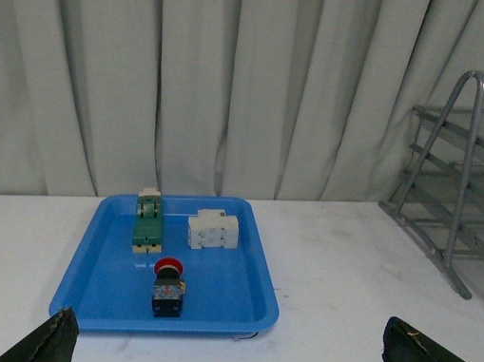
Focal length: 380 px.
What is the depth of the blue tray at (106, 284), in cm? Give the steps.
Physical size ≈ 25.7 cm
Opposite edges: (72, 261), (266, 267)
Size in pixels = √((266 − 72)² + (267 − 261)²) = 194 px
Distance from the camera = focal length × physical size ÷ size in pixels = 380 × 25.7 ÷ 194 = 50.3 cm
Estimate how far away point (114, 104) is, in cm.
61.7
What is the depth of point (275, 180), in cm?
70.5
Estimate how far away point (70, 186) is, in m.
0.709
